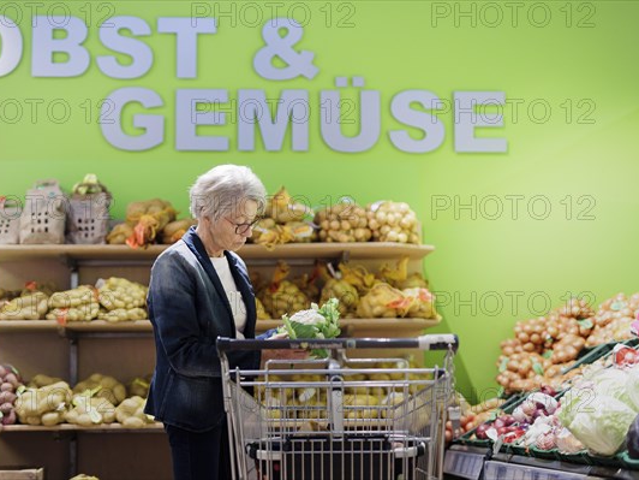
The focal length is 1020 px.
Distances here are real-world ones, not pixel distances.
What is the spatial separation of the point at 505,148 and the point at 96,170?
2.82m

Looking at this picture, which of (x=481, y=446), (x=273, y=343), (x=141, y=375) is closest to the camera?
(x=273, y=343)

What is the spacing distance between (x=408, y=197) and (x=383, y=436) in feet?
13.4

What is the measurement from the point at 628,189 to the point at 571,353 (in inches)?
57.9

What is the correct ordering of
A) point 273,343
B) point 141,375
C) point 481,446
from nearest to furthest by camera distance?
point 273,343
point 481,446
point 141,375

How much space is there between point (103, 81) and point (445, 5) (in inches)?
96.7

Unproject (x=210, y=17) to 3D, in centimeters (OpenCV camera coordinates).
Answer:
(-76, -156, 711)

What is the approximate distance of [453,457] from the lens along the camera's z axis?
5946 mm

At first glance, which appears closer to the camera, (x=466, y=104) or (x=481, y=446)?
(x=481, y=446)

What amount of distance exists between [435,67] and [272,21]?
119cm

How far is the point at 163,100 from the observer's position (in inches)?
276

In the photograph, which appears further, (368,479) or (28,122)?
(28,122)

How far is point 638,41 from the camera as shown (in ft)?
23.7

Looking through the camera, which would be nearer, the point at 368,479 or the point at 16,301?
the point at 368,479

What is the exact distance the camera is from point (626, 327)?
598 cm

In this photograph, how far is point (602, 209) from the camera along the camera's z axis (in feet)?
23.3

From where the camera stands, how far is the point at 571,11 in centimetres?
723

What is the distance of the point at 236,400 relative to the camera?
2947 millimetres

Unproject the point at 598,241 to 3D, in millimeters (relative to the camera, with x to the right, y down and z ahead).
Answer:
(1940, 8, 7076)

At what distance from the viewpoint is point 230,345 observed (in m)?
2.91

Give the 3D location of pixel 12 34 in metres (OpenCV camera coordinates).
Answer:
(-2.13, -1.43, 7.02)

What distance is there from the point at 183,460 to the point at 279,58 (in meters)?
4.01

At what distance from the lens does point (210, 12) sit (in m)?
7.13
